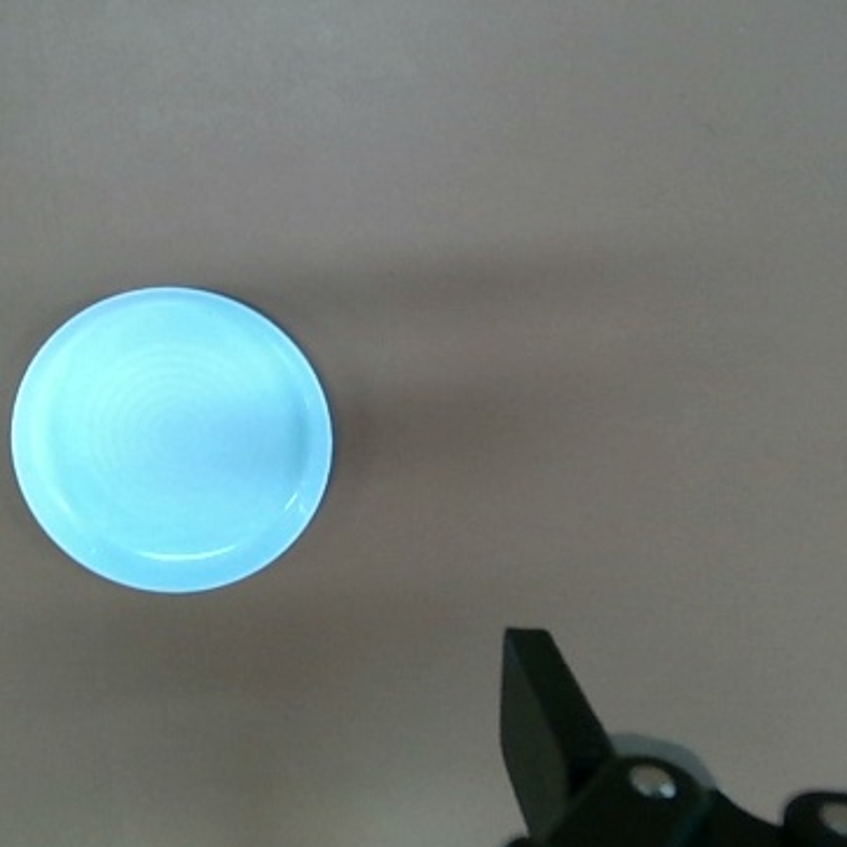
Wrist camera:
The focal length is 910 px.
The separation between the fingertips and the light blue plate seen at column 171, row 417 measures 37.5 centimetres.
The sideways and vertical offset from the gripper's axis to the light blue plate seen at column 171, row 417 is 6.4 centimetres to the left and 3.9 centimetres down.
